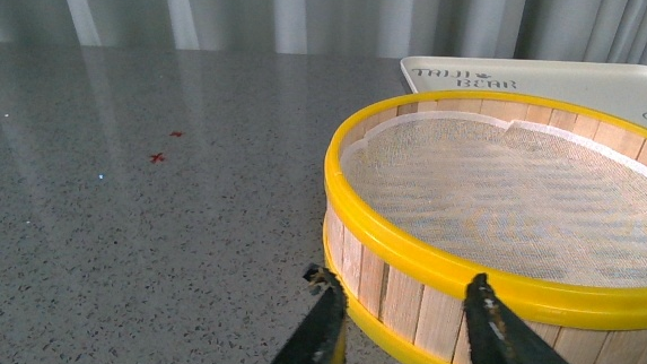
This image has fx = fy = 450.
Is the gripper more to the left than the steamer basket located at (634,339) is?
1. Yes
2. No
1
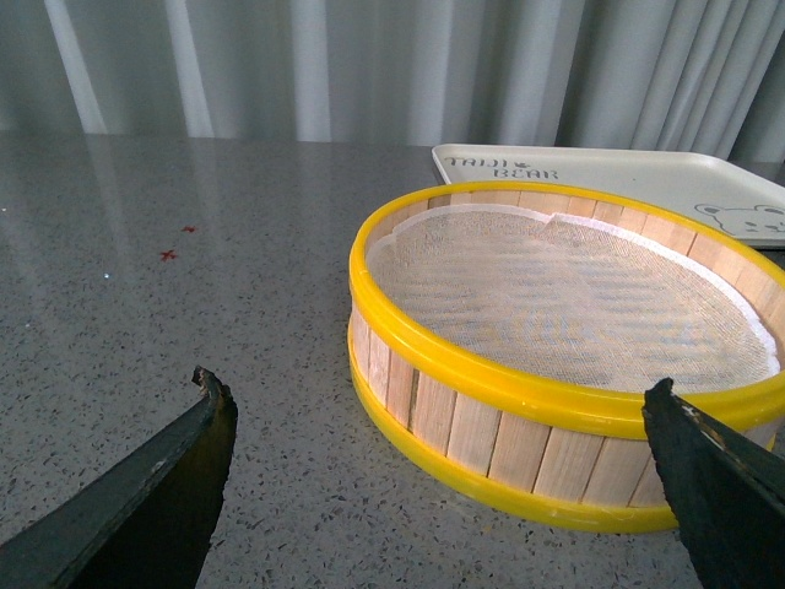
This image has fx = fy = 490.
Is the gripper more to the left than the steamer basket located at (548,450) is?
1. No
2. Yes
2
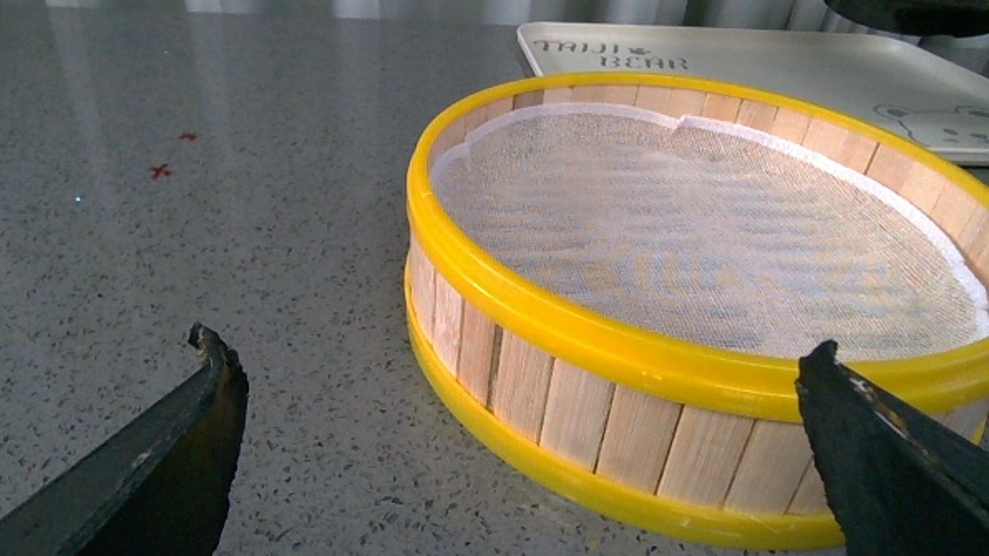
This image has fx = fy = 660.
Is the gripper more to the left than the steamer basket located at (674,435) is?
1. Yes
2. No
1
